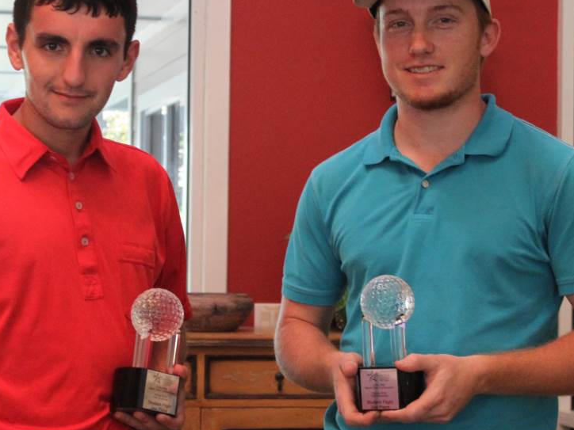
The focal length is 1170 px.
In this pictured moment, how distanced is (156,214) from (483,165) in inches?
23.0

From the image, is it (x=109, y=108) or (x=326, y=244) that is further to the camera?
(x=109, y=108)

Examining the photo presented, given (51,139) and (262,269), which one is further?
(262,269)

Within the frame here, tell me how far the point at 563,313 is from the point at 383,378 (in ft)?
9.35

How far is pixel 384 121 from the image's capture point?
1.83m

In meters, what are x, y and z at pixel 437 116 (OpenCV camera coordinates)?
(0.22, -0.15, 1.76)

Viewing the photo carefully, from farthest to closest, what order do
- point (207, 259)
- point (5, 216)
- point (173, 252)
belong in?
point (207, 259)
point (173, 252)
point (5, 216)

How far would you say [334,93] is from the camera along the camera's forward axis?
415 cm

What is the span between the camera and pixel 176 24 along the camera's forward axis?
4283 mm

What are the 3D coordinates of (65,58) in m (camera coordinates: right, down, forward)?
(-0.34, -0.24, 1.79)

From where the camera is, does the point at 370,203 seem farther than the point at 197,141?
No

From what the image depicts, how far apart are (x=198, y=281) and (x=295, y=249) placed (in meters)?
2.21

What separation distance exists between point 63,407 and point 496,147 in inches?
29.0

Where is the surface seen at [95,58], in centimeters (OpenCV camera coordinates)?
(-30, -24, 181)

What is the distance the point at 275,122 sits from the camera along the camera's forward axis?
13.5 feet

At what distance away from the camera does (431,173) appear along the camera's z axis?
1728 mm

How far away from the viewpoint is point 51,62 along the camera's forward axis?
180 centimetres

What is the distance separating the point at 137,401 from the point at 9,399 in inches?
7.2

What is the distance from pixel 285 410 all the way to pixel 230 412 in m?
0.17

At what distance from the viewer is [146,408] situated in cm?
173

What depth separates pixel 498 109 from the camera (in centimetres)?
178

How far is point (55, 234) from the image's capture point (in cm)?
177

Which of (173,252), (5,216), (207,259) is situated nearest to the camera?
(5,216)
